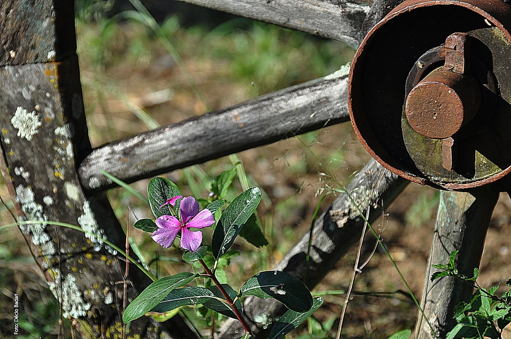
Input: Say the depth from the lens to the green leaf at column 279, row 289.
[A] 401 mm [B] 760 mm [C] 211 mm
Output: B
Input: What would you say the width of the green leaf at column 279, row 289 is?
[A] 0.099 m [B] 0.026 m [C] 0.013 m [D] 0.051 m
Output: B
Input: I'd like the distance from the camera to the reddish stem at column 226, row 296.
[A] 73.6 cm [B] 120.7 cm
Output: A
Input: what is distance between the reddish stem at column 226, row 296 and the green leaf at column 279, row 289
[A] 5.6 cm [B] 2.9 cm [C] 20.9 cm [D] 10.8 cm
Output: A
